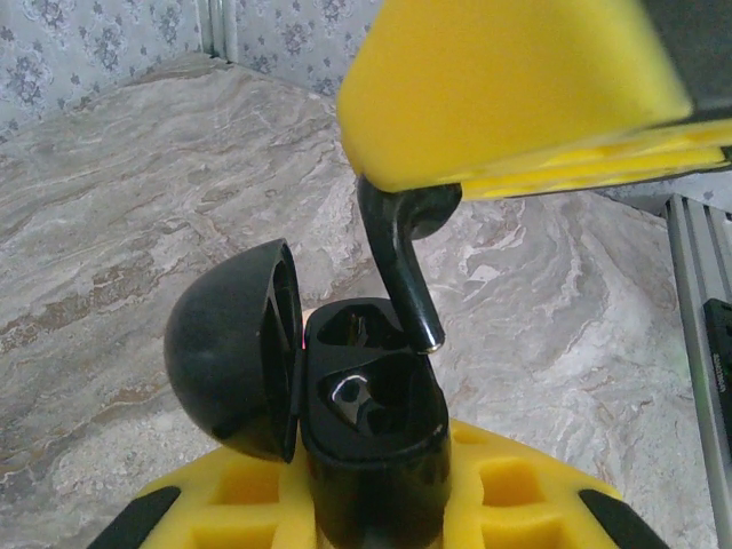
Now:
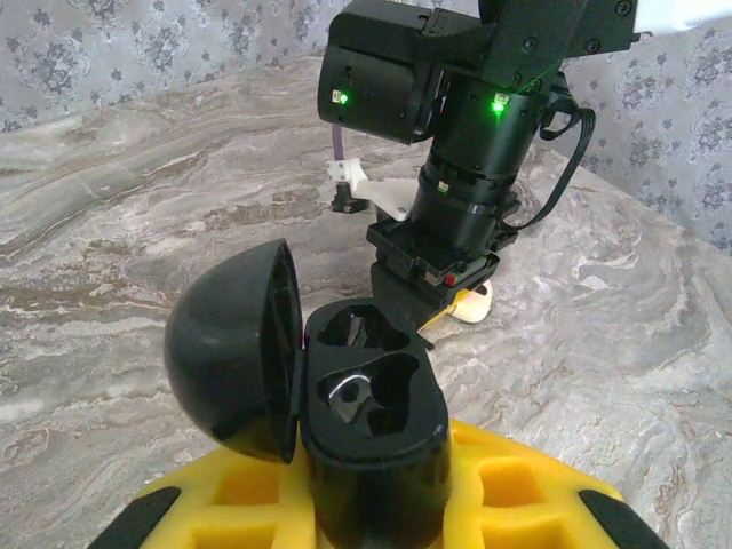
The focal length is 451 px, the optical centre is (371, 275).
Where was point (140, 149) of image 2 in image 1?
out of view
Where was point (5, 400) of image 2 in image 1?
out of view
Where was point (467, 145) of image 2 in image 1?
moved
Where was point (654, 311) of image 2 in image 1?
[551, 287]
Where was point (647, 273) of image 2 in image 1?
[537, 245]
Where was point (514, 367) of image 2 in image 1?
hidden
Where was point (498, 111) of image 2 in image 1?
moved
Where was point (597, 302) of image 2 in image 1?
[491, 295]
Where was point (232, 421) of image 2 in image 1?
on the gripper
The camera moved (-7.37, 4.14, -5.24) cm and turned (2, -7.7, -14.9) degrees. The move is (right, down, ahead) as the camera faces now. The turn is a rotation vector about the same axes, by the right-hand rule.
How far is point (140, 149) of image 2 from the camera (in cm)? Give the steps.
In image 1: out of view, so can't triangulate
Estimated depth: about 43.9 cm
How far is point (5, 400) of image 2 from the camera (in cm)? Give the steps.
In image 1: out of view, so can't triangulate
Estimated depth: about 26.5 cm
